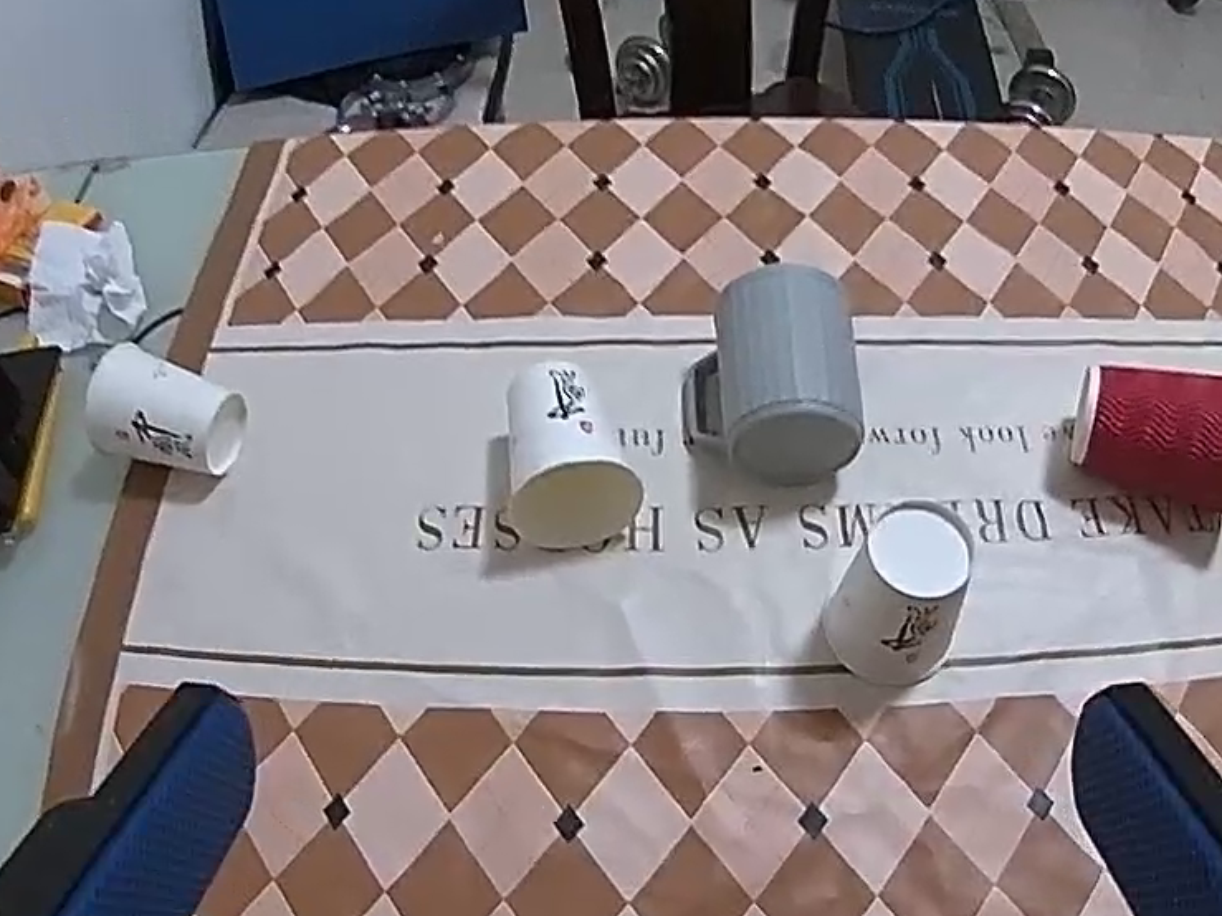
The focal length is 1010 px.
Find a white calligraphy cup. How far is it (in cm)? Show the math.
Pixel: (571, 478)
Endpoints: (509, 457), (620, 453)
Size in the image = sqrt((620 - 509)**2 + (457 - 453)**2) = 111 px
Physical size ~ 5.6 cm
Distance = focal length * physical size / size in the image = 1010 * 5.6 / 111 = 51.0 cm
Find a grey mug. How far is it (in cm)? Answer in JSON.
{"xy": [774, 397], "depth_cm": 51.5}
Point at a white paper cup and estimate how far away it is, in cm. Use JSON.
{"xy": [139, 397], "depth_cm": 52.6}
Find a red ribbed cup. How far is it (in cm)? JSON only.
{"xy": [1131, 448], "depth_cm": 50.6}
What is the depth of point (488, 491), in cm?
55.9
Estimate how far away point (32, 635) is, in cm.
48.0
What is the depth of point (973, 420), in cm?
58.3
